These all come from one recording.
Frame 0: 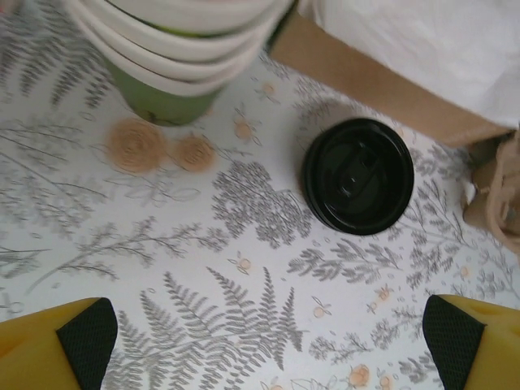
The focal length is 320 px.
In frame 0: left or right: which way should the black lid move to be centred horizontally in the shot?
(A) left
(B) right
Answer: (A) left
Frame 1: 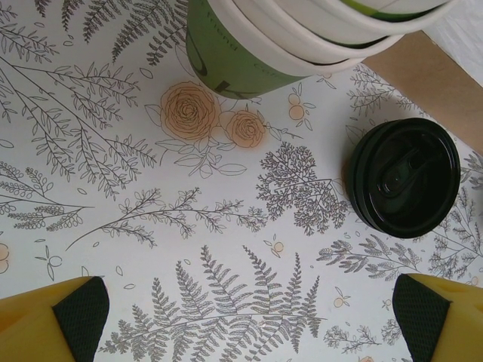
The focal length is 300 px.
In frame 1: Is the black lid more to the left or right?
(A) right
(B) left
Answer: (A) right
